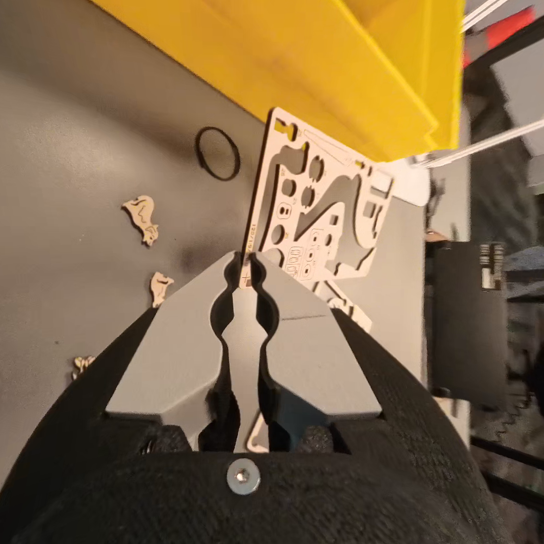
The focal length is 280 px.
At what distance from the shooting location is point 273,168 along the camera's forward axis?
0.27 metres

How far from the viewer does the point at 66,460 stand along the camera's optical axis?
51 mm

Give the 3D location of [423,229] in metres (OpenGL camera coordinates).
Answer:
(0.214, 0.061, -0.437)

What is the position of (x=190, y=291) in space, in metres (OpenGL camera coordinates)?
(-0.031, -0.007, -0.102)

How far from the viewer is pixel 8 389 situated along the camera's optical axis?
0.12 metres

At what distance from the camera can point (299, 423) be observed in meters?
0.07

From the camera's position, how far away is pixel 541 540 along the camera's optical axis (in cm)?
347.6

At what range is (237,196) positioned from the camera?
0.731ft

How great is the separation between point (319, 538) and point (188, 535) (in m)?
0.02

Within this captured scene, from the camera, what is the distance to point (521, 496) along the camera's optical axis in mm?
1803

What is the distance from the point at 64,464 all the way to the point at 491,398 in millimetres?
566

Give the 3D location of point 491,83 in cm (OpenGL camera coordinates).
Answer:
(103.9, 90.6, -151.0)

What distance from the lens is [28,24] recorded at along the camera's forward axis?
5.55 inches

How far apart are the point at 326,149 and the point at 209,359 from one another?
4.76 inches

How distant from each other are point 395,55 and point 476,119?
1795 millimetres

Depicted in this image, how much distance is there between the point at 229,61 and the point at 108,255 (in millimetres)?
148

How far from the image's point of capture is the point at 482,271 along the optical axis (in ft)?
1.60
